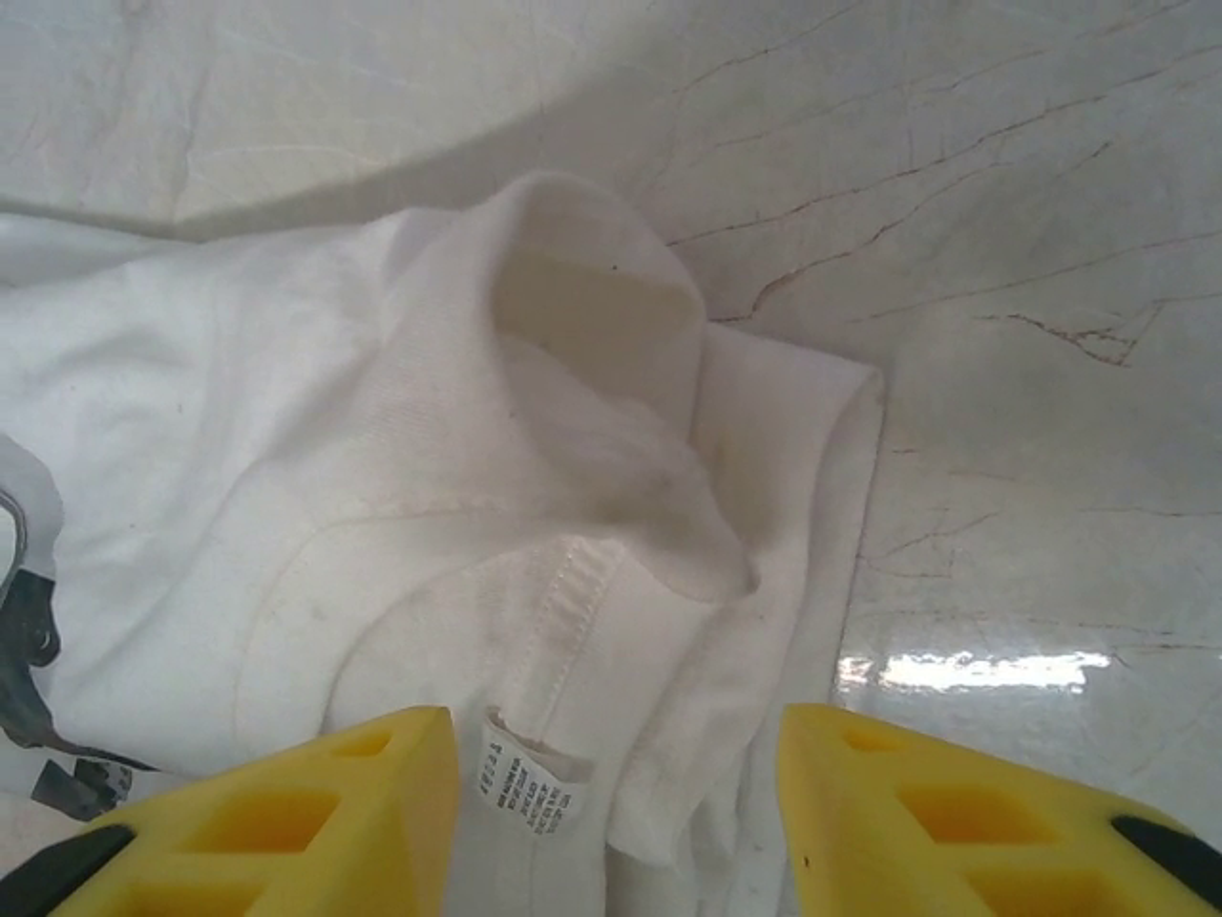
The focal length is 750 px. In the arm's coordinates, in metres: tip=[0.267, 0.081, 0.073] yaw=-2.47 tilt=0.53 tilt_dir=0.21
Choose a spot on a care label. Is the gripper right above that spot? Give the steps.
Care label: at (531, 784)
Spot straight below the gripper: (741, 597)
Gap right in the image: about -0.037 m
Gap up in the image: about -0.040 m
Image right, in the arm's axes = (cos(yaw), sin(yaw)) = (cos(-2.47), sin(-2.47)) = (-0.783, -0.622)
Image up, in the arm's axes = (-sin(yaw), cos(yaw)) = (0.622, -0.783)
Move = gap right * image right + gap up * image up = -0.037 * (-0.783, -0.622) + (-0.040) * (0.622, -0.783) = (0.004, 0.054) m
Goal = tip + move = (0.267, 0.081) + (0.004, 0.054) = (0.271, 0.135) m
Length of the move = sqrt(0.004^2 + 0.054^2) = 0.054 m
Lined up (within 0.02 m)? 0.054 >= 0.02, so no
